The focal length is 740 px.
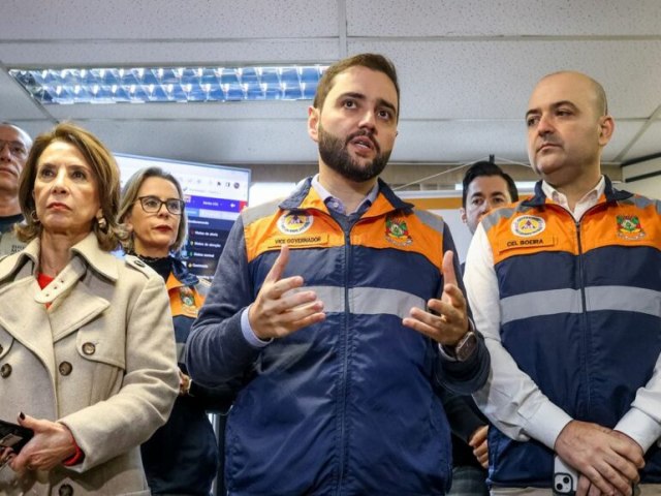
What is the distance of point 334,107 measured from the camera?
1.95 meters

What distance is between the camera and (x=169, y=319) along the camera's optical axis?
6.45ft

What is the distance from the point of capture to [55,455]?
157 cm

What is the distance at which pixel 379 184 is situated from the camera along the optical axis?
197cm

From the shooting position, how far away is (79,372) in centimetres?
176

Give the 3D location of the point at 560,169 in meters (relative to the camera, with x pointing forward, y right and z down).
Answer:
(2.17, 0.67, -0.23)

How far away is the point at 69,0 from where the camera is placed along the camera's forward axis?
11.0ft

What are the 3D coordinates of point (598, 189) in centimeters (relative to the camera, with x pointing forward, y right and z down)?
(215, 78, -17)

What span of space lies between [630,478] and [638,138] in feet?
11.8

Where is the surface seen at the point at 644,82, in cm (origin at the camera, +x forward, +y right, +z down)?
(402, 171, -90)

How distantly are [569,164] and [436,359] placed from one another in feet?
2.52

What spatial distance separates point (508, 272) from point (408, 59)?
2.04 meters

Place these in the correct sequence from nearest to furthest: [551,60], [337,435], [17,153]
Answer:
[337,435], [17,153], [551,60]

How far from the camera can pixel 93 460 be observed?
1.61m

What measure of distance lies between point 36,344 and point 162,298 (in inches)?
13.7

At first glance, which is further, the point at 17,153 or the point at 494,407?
the point at 17,153

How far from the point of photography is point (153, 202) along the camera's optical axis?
2826mm

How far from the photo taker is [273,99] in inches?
170

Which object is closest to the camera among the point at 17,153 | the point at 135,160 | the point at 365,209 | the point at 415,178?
the point at 365,209

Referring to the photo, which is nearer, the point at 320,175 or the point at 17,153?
the point at 320,175

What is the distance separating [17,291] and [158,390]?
438 millimetres

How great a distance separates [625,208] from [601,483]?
0.78m

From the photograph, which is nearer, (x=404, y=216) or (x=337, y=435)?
(x=337, y=435)
